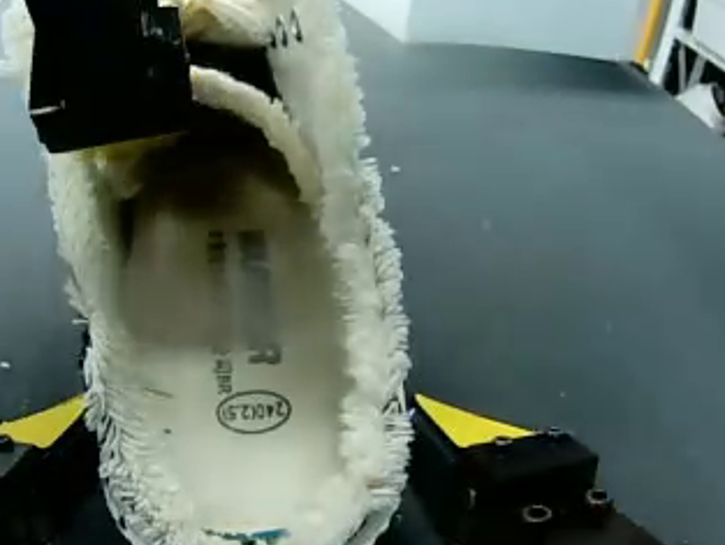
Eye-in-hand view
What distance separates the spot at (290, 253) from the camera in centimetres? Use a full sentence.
The picture puts the spot at (290, 253) at a depth of 14.1 centimeters.
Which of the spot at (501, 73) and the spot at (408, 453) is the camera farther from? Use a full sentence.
Measured from the camera, the farther of the spot at (501, 73) and the spot at (408, 453) is the spot at (501, 73).
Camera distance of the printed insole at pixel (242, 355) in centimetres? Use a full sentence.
The camera is separated from the printed insole at pixel (242, 355) by 11.7 centimeters.
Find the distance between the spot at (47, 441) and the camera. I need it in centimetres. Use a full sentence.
Along the camera's viewing axis, the spot at (47, 441) is 7.2 centimeters out.
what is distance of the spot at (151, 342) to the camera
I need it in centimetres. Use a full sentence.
Looking through the camera, the spot at (151, 342) is about 11.5 centimeters away.
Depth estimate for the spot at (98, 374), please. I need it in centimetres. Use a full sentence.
The depth at the spot at (98, 374) is 8.9 centimeters.
